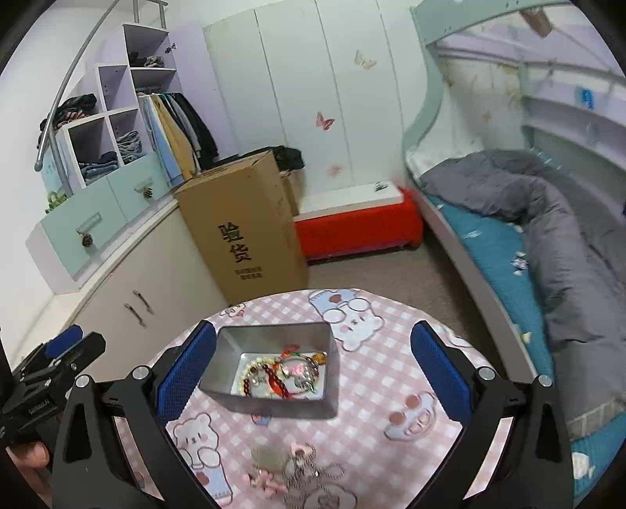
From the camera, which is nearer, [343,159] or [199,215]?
[199,215]

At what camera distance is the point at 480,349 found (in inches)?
32.69

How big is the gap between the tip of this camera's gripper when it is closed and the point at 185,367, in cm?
7.3

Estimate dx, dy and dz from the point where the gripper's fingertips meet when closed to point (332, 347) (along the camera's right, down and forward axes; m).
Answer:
(0.020, 0.061, 0.114)

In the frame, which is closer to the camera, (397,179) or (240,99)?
(240,99)

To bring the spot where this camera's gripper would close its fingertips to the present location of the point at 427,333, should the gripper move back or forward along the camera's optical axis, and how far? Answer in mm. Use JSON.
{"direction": "back", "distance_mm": 35}

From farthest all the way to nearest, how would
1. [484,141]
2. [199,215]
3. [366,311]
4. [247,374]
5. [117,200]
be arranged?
[484,141] > [199,215] > [117,200] > [366,311] > [247,374]

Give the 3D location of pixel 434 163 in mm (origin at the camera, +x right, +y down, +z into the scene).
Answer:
(776, -582, 1320)

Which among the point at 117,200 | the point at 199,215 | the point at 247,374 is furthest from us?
the point at 199,215

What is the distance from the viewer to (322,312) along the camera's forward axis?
1.167 feet

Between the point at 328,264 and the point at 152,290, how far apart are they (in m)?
1.098

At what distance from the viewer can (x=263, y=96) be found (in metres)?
1.311

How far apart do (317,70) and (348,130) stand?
1.523 feet

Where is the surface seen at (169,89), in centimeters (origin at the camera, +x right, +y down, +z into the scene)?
(-98.4, -114.0, 115.1)

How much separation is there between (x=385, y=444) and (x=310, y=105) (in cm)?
164.3

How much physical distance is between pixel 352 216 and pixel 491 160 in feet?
3.112

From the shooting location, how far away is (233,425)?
231 mm

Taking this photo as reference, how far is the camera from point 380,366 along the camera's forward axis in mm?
261

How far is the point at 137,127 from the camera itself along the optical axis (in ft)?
2.883

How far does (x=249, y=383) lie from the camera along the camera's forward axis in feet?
0.887

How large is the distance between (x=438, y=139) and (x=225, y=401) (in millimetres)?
1784

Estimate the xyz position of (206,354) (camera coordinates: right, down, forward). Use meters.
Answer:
(-0.048, 0.045, 0.095)

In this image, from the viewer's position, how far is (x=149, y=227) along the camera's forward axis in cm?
84.5

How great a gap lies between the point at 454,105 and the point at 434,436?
1814mm

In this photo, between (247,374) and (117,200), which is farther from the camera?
(117,200)

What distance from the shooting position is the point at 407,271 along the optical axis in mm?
1384

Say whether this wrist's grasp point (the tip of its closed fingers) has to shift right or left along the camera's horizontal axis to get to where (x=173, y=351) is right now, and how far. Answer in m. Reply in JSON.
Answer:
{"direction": "left", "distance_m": 0.056}
